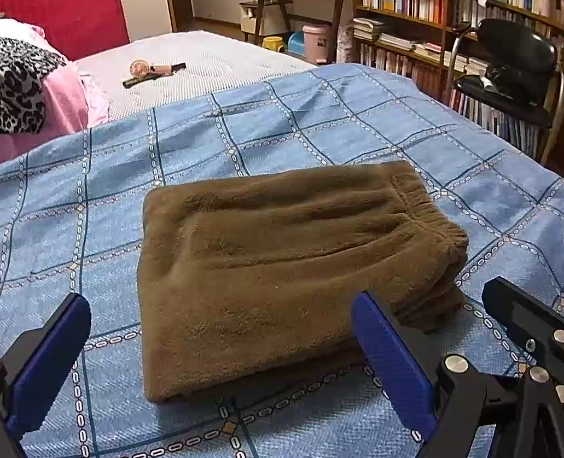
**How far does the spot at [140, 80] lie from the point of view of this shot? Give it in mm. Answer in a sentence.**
From where the picture was taken, the spot at [140, 80] is about 1360 millimetres away.

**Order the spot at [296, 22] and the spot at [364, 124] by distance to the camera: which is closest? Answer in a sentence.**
When the spot at [296, 22] and the spot at [364, 124] are compared by distance to the camera, the closer is the spot at [364, 124].

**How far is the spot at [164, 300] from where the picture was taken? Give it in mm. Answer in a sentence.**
The photo places the spot at [164, 300] at a depth of 264 millimetres.

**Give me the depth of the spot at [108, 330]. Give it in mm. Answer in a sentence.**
In this image, the depth of the spot at [108, 330] is roughly 307 millimetres.

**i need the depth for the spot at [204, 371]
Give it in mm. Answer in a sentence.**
The estimated depth of the spot at [204, 371] from the camera is 228 millimetres.

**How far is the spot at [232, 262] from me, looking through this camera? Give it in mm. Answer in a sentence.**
Along the camera's viewing axis, the spot at [232, 262] is 297 millimetres out.

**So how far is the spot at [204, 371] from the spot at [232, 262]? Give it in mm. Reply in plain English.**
Straight-line distance, the spot at [204, 371] to the spot at [232, 262]: 103 millimetres.

